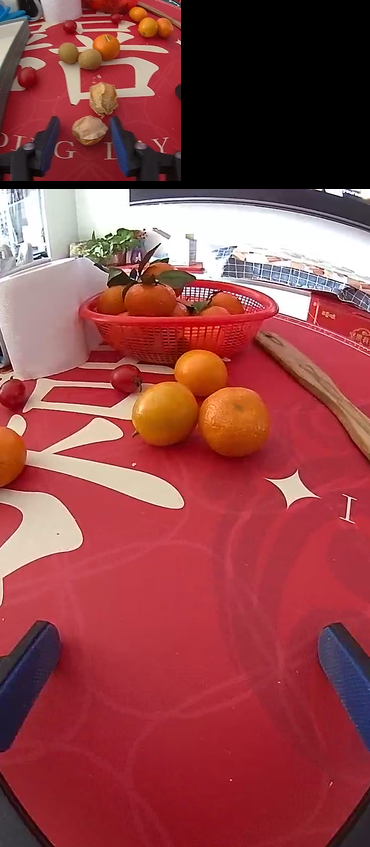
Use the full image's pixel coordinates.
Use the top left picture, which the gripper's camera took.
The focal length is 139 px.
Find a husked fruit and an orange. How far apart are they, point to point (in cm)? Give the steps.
Husked fruit: at (89, 129), depth ~ 10.4 cm
Orange: at (106, 46), depth ~ 16.1 cm
Offset in the image plane ~ 8.4 cm
Depth offset = 16.1 - 10.4 = 5.7 cm
Total distance = sqrt(offset in the image plane**2 + depth offset**2) = sqrt(8.4**2 + 5.7**2) = 10.2 cm
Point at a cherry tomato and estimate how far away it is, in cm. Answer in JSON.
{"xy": [27, 76], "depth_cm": 14.7}
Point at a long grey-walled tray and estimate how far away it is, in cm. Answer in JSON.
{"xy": [1, 89], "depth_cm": 13.2}
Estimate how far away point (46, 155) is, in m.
0.075
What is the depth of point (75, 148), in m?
0.116
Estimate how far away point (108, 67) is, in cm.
17.4
